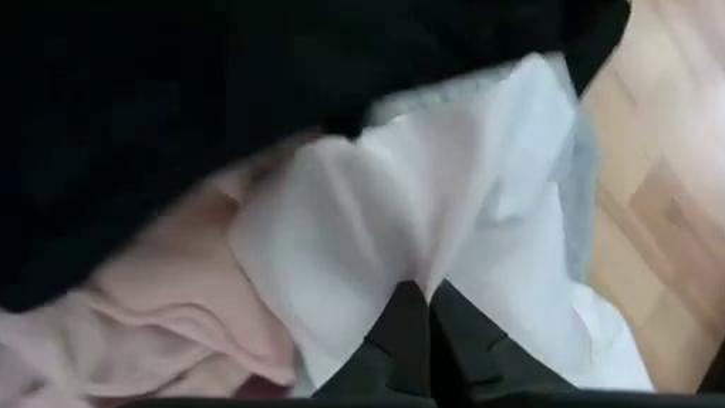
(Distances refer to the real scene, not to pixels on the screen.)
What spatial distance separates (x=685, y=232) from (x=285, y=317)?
0.248m

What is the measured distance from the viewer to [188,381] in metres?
0.139

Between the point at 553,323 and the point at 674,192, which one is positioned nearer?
the point at 553,323

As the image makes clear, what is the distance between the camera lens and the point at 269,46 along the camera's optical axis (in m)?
0.090

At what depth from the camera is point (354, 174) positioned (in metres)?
0.115

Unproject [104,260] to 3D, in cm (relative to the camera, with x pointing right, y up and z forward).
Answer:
(-5.5, -1.2, 9.7)

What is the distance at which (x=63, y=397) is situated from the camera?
12.6 cm

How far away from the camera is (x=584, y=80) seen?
205mm

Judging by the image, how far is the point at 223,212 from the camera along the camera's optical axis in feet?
0.431

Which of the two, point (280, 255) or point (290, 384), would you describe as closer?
point (280, 255)

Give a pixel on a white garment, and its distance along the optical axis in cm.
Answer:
[478,209], 12.2 cm

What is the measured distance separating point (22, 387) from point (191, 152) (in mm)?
94

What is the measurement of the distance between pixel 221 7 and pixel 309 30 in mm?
20

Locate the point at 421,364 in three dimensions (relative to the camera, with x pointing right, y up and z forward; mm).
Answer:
(9, -24, 67)

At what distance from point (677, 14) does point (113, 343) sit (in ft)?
1.134

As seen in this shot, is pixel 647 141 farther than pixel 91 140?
Yes

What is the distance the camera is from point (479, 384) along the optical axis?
60 mm

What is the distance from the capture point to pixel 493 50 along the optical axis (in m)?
0.158
